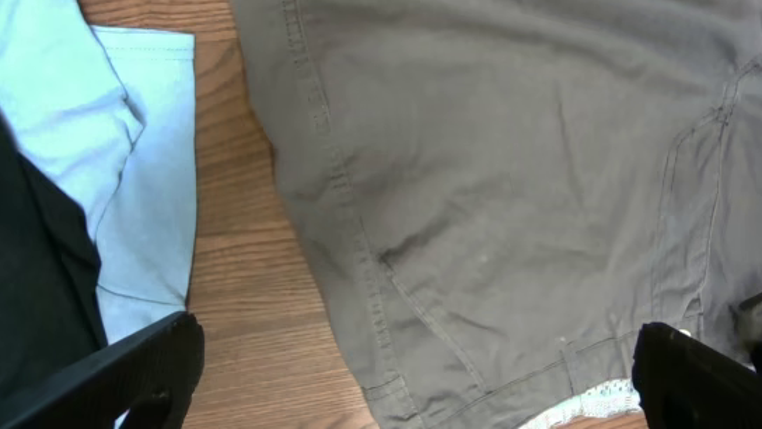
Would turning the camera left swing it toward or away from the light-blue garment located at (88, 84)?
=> toward
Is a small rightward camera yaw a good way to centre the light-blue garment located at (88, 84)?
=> no
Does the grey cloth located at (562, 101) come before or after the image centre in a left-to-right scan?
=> after
